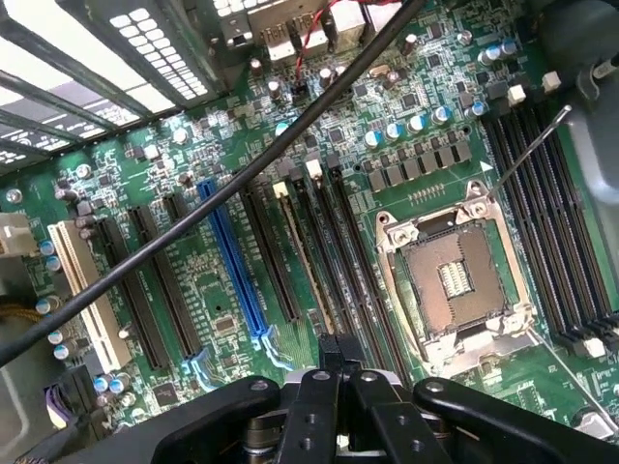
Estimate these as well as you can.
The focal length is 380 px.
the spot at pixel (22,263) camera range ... 21.6 centimetres
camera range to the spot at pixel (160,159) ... 21.6 centimetres
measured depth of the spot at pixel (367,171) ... 21.8 centimetres
